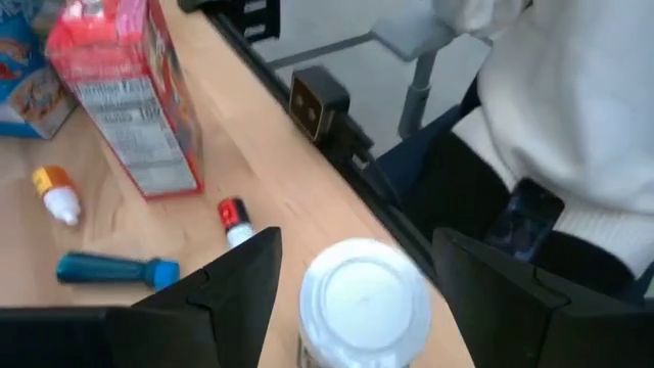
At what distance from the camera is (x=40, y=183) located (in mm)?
220

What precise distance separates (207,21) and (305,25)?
1.66 meters

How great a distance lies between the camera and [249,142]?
28.4 cm

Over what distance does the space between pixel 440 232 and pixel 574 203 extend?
438 mm

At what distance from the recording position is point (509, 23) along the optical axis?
1.473 feet

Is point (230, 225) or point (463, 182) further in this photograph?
point (463, 182)

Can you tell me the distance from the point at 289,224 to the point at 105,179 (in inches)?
5.66

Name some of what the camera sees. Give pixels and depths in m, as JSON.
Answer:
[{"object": "red box", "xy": [128, 97], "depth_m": 0.166}, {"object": "red-capped tube", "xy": [236, 217], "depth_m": 0.221}, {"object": "blue tube", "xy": [115, 270], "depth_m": 0.195}, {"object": "white-lidded jar", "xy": [365, 303], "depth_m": 0.109}]

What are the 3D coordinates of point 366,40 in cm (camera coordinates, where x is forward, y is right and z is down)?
(182.7, 20.3, -81.2)

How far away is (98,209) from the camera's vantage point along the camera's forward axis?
0.23m

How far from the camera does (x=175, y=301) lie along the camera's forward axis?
61 millimetres

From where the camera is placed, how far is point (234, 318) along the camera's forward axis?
0.07m

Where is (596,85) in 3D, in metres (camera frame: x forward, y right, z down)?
(0.353, 0.288, -0.110)

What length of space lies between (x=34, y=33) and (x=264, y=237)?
27.4 centimetres

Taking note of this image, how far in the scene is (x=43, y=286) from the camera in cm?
20.0

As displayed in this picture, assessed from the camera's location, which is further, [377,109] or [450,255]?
[377,109]

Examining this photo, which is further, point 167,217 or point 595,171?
point 595,171

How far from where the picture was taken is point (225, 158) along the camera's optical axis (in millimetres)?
271
